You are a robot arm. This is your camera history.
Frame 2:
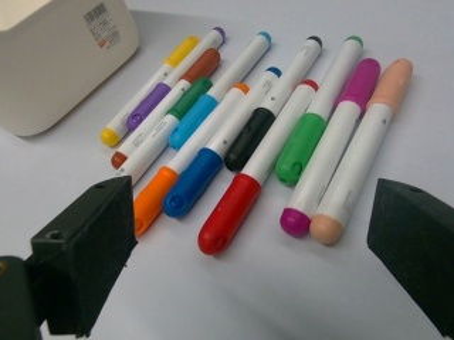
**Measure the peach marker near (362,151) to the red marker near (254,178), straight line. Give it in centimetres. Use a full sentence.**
The 3D distance between the peach marker near (362,151) and the red marker near (254,178) comes to 6.1cm.

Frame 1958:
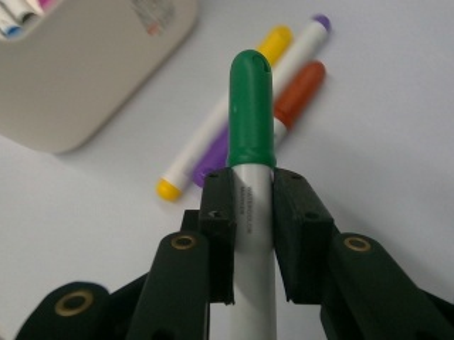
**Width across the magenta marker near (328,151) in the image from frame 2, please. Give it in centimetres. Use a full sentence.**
The width of the magenta marker near (328,151) in the image from frame 2 is 1.3cm.

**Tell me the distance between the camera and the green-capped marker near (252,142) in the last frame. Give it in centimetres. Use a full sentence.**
The camera sees the green-capped marker near (252,142) in the last frame at a depth of 10.6cm.

